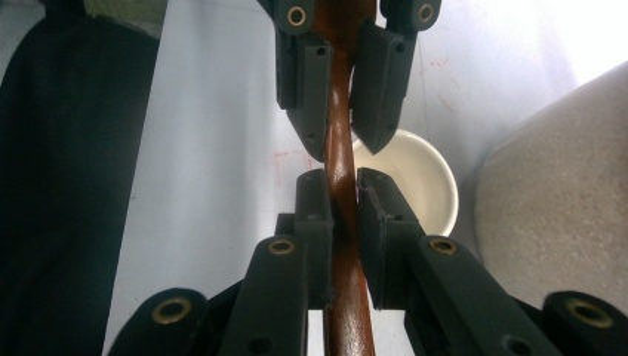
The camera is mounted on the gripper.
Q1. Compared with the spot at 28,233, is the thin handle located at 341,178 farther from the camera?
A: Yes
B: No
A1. B

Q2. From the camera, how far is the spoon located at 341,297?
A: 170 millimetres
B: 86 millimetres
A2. B

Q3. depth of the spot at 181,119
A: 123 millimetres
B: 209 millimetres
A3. B

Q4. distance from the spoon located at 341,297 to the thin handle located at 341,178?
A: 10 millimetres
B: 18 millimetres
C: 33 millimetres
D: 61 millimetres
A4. C

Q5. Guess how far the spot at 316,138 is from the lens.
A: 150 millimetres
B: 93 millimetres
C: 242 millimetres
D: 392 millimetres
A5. B

